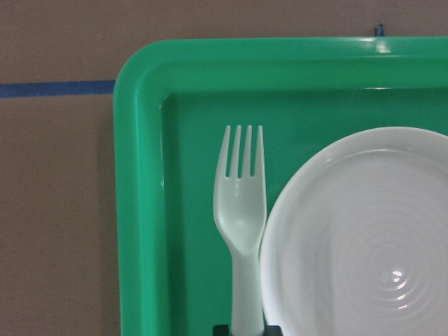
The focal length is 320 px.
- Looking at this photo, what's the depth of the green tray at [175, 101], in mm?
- The green tray at [175, 101] sits about 226 millimeters away.
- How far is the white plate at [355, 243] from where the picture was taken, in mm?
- I'd say 224 millimeters.
